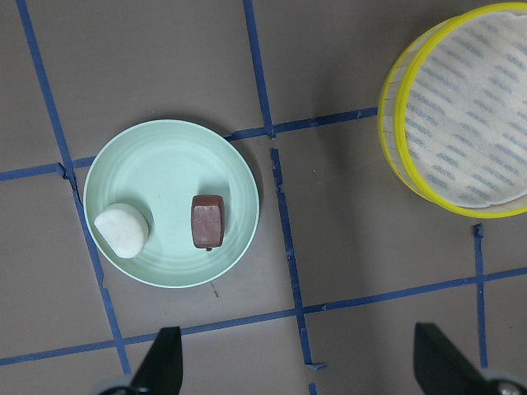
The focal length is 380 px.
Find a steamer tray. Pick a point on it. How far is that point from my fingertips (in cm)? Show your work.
Where the fingertips would meet: pixel (295, 335), depth ≈ 16.0 cm
Steamer tray: pixel (461, 123), depth ≈ 41.7 cm
Ahead = object depth - fingertip depth = 41.7 - 16.0 = 25.7 cm
Right of the fingertips ≈ 20.2 cm
Down from the fingertips ≈ -14.0 cm
Straight-line distance = √(ahead² + right² + down²) = √(25.7² + 20.2² + (-14.0)²) = 35.6 cm
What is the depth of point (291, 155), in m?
0.45
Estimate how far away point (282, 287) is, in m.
0.49
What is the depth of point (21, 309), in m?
0.48
